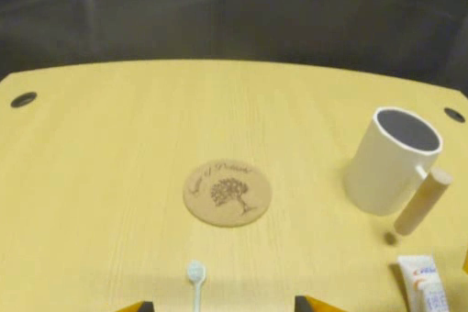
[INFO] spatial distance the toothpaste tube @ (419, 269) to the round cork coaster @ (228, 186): 24.0 cm.
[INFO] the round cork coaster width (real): 10.1 cm.
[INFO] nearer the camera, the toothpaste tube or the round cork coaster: The toothpaste tube.
